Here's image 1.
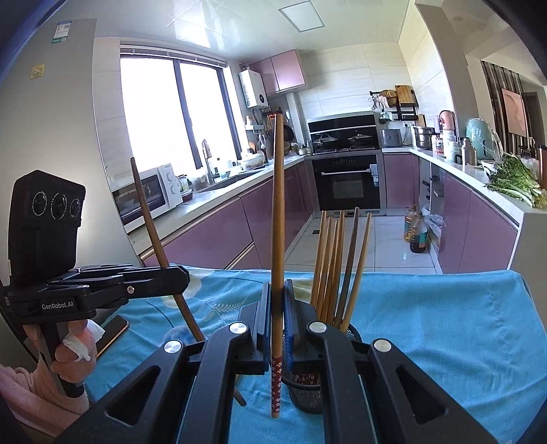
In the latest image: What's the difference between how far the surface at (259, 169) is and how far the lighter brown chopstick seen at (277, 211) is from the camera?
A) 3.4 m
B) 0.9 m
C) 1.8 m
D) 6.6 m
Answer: C
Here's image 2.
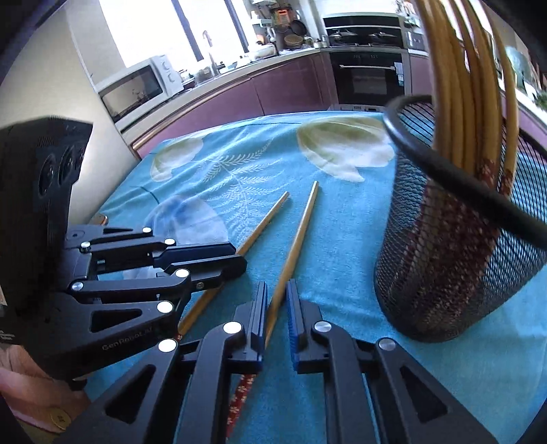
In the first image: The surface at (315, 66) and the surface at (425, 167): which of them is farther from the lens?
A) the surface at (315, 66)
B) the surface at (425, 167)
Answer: A
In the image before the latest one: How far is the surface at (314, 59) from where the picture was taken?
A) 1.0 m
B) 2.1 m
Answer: B
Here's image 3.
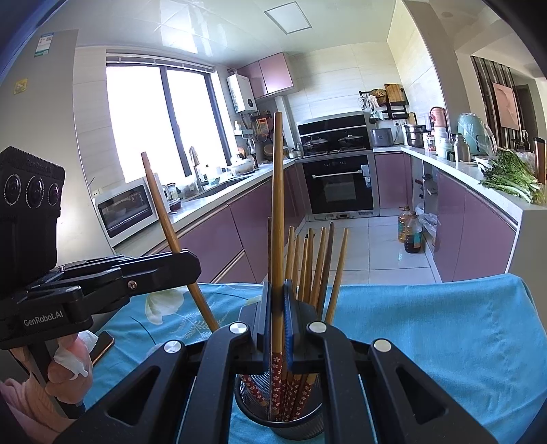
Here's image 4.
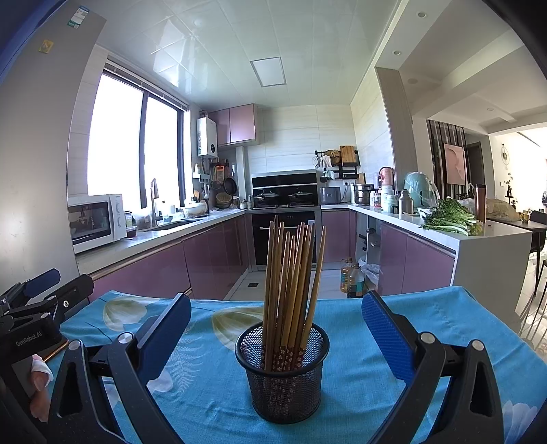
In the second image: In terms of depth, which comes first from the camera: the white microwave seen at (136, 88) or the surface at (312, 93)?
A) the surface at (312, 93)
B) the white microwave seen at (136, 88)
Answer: B
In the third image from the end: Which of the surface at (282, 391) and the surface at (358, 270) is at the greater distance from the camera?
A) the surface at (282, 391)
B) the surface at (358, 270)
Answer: B
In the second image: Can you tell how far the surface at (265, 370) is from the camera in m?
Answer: 0.1 m
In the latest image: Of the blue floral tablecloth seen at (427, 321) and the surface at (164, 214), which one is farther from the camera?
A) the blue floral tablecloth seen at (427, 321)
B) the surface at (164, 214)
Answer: B
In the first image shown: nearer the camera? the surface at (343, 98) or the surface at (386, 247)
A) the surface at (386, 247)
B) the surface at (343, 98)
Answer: A
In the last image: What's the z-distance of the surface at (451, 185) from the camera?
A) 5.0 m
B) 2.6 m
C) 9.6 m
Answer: B
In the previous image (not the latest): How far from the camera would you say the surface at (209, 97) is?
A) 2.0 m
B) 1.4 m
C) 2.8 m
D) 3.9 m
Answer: A
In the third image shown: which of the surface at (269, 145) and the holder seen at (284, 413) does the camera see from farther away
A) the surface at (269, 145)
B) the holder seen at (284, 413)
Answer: A
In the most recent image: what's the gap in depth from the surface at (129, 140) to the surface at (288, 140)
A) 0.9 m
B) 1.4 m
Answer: B
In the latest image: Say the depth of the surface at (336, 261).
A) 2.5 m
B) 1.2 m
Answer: A
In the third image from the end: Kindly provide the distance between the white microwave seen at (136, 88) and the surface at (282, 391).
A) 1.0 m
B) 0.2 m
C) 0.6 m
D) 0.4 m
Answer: A
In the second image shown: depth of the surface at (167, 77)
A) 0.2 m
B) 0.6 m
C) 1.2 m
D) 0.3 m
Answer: B
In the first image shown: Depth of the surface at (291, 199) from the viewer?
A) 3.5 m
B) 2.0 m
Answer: B
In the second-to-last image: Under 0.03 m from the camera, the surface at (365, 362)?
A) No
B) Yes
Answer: A
